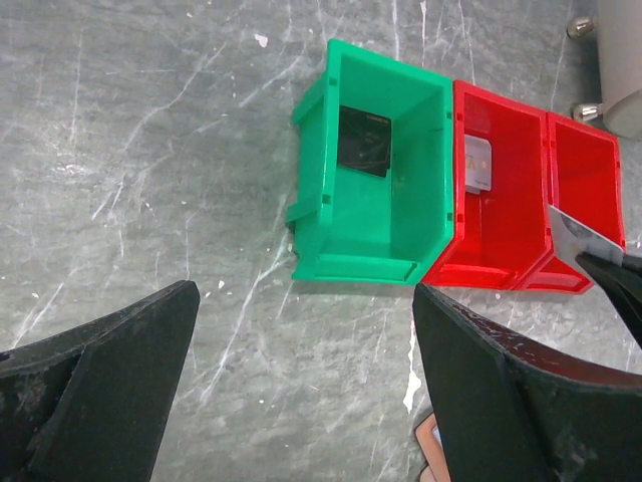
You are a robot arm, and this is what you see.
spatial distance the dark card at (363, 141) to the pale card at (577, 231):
19.8 cm
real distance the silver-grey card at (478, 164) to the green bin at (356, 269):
20.2 cm
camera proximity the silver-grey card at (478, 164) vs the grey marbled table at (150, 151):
the grey marbled table
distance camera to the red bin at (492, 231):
42.7 cm
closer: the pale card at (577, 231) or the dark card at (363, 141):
the pale card
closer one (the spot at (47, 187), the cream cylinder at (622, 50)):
the spot at (47, 187)
